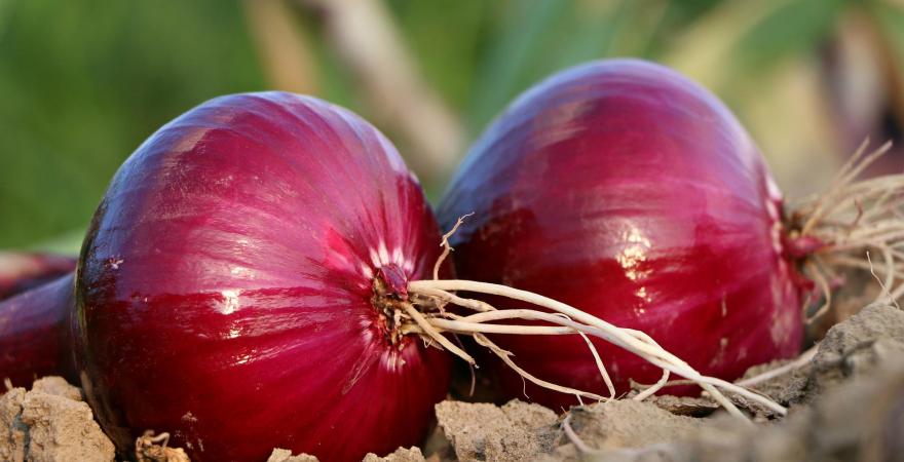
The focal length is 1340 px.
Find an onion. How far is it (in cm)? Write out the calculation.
Pixel: (630, 226)
Endpoints: (488, 130), (799, 343)
Apparent size = sqrt((799 - 488)^2 + (343 - 130)^2) = 377 px
Real size: about 7.8 cm
Distance = focal length * real size / apparent size = 1340 * 7.8 / 377 = 27.7 cm
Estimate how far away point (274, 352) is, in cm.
24.0
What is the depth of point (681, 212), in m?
0.272
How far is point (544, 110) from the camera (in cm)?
29.3
